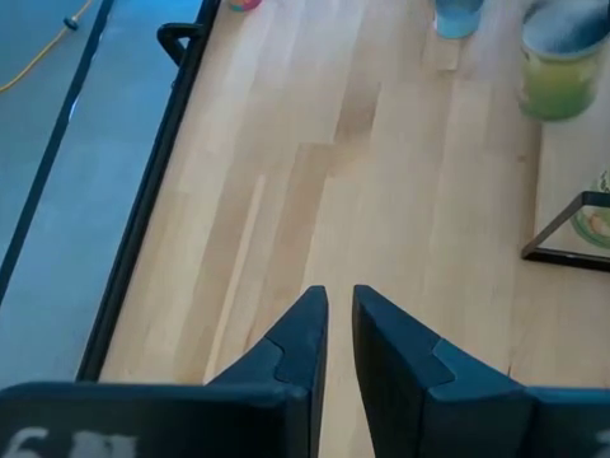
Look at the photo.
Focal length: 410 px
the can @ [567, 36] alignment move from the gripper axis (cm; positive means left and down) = [-21, -9]
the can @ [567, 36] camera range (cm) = 34
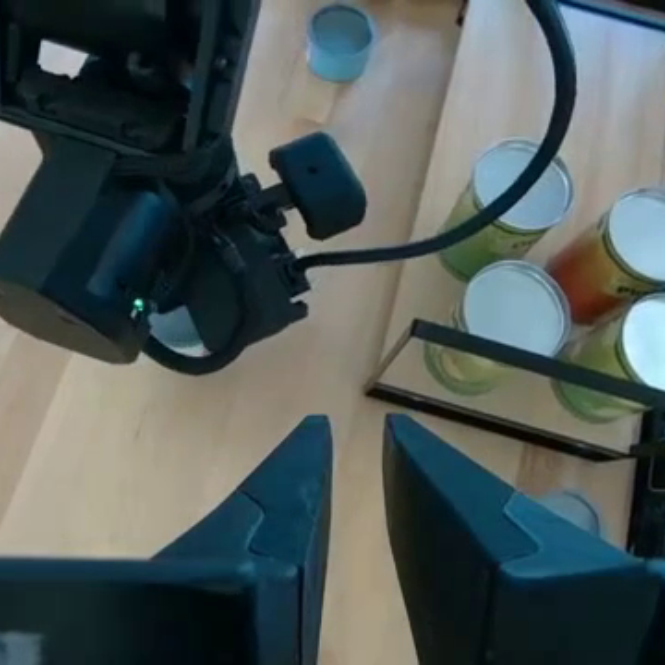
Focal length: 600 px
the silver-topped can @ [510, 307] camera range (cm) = 37
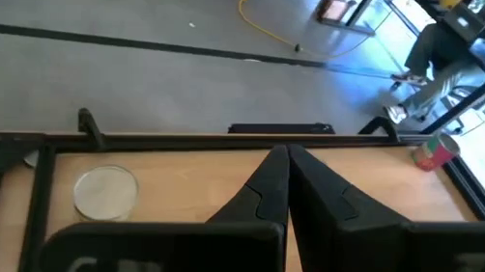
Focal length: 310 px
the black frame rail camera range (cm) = 41
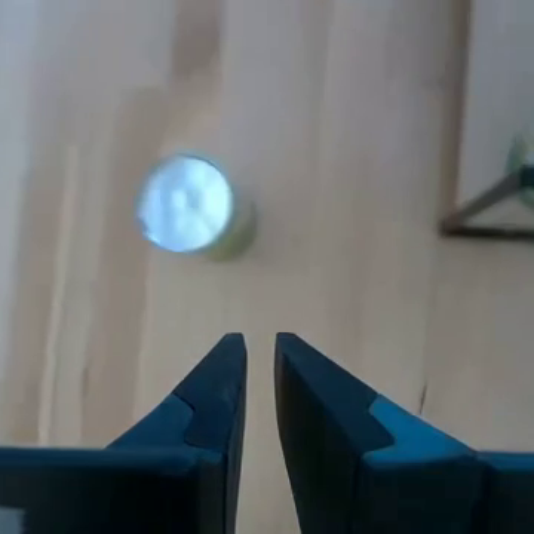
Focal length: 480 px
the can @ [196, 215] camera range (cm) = 32
